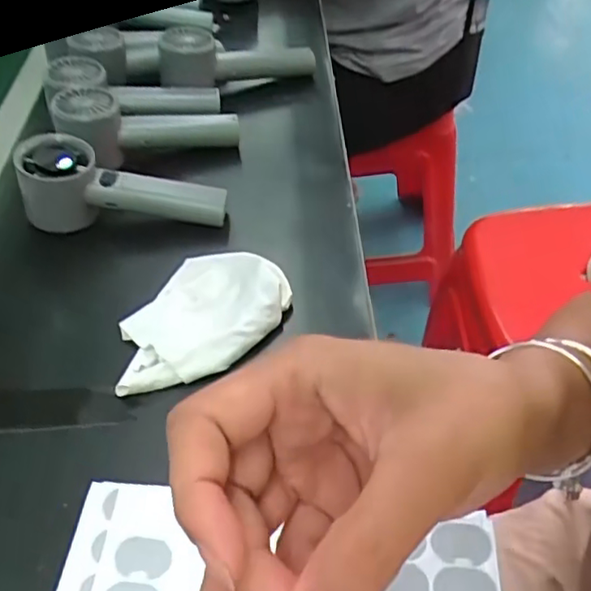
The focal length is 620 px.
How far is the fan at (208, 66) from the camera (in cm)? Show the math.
Endpoints: (159, 56), (314, 56)
Real span ≈ 16.4 cm
Span in pixels = 314 - 159 = 155 px
Depth = focal length · real span / span in pixels = 620 · 16.4 / 155 = 65.6 cm
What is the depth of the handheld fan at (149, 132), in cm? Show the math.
Endpoints: (49, 108), (239, 144)
Real span ≈ 17.7 cm
Span in pixels = √((239 - 49)² + (144 - 108)²) = 193 px
Depth = focal length · real span / span in pixels = 620 · 17.7 / 193 = 56.9 cm
